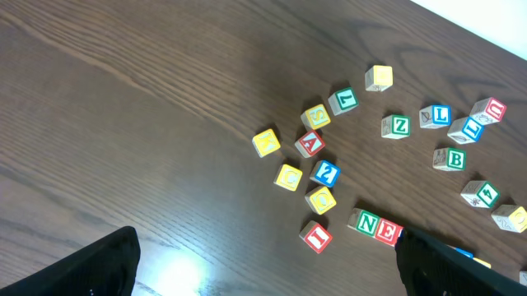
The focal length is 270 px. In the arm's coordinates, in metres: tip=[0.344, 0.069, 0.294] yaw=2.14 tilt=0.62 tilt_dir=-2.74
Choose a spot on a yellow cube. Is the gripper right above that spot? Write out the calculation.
Yellow cube: at (288, 178)
Where the gripper would land: (239, 201)
Error right in the image ≈ 0.066 m
Error up in the image ≈ 0.035 m
Image right, in the arm's axes = (cos(yaw), sin(yaw)) = (cos(2.14), sin(2.14)) = (-0.539, 0.842)
Image up, in the arm's axes = (-sin(yaw), cos(yaw)) = (-0.842, -0.539)
Move = error right · image right + error up · image up = 0.066 · (-0.539, 0.842) + 0.035 · (-0.842, -0.539) = (-0.065, 0.037) m
New position = tip + move = (0.344, 0.069) + (-0.065, 0.037) = (0.279, 0.106) m
Distance to move = √((-0.065)² + 0.037²) = 0.075 m
Lined up (within 0.02 m)? 0.075 ≥ 0.02, so no
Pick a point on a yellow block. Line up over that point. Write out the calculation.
Yellow block: at (266, 143)
Where the gripper would land: (239, 201)
Error right in the image ≈ 0.034 m
Error up in the image ≈ 0.084 m
Image right, in the arm's axes = (cos(yaw), sin(yaw)) = (cos(2.14), sin(2.14)) = (-0.539, 0.842)
Image up, in the arm's axes = (-sin(yaw), cos(yaw)) = (-0.842, -0.539)
Move = error right · image right + error up · image up = 0.034 · (-0.539, 0.842) + 0.084 · (-0.842, -0.539) = (-0.089, -0.017) m
New position = tip + move = (0.344, 0.069) + (-0.089, -0.017) = (0.255, 0.052) m
Distance to move = √((-0.089)² + (-0.017)²) = 0.091 m
Already lined up (within 0.02 m)? 0.091 ≥ 0.02, so no
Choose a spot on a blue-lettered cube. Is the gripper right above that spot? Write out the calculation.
Blue-lettered cube: at (436, 114)
Where the gripper would land: (239, 201)
Error right in the image ≈ 0.297 m
Error up in the image ≈ 0.136 m
Image right, in the arm's axes = (cos(yaw), sin(yaw)) = (cos(2.14), sin(2.14)) = (-0.539, 0.842)
Image up, in the arm's axes = (-sin(yaw), cos(yaw)) = (-0.842, -0.539)
Move = error right · image right + error up · image up = 0.297 · (-0.539, 0.842) + 0.136 · (-0.842, -0.539) = (-0.275, 0.177) m
New position = tip + move = (0.344, 0.069) + (-0.275, 0.177) = (0.069, 0.246) m
Distance to move = √((-0.275)² + 0.177²) = 0.327 m
Lined up (within 0.02 m)? 0.327 ≥ 0.02, so no
